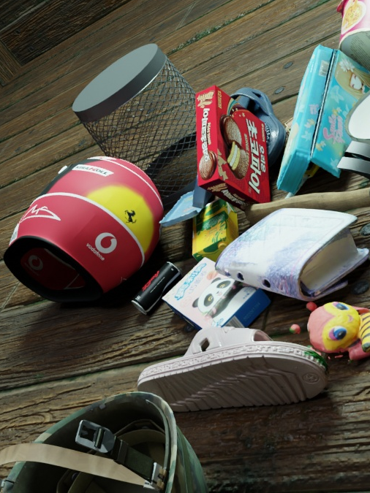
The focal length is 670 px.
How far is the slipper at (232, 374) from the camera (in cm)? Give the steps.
Edges: (137, 380), (326, 364)
Real size parallel to the image plane ≈ 20.7 cm
Apparent size = sqrt((326 - 137)^2 + (380 - 364)^2) = 190 px
Distance from the camera = focal length * real size / apparent size = 670 * 20.7 / 190 = 73.0 cm
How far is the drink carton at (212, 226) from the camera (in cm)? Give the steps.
Edges: (215, 199), (215, 260)
Real size parallel to the image plane ≈ 9.2 cm
Apparent size = 260 - 199 = 61 px
Distance from the camera = focal length * real size / apparent size = 670 * 9.2 / 61 = 101.0 cm
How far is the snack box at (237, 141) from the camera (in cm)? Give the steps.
Edges: (209, 87), (246, 212)
Real size parallel to the image plane ≈ 19.4 cm
Apparent size = sqrt((246 - 209)^2 + (212 - 87)^2) = 130 px
Distance from the camera = focal length * real size / apparent size = 670 * 19.4 / 130 = 100.0 cm
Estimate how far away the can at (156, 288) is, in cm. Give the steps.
Edges: (176, 266), (138, 310)
Real size parallel to the image plane ≈ 8.7 cm
Apparent size = sqrt((176 - 138)^2 + (310 - 266)^2) = 58 px
Distance from the camera = focal length * real size / apparent size = 670 * 8.7 / 58 = 100.5 cm
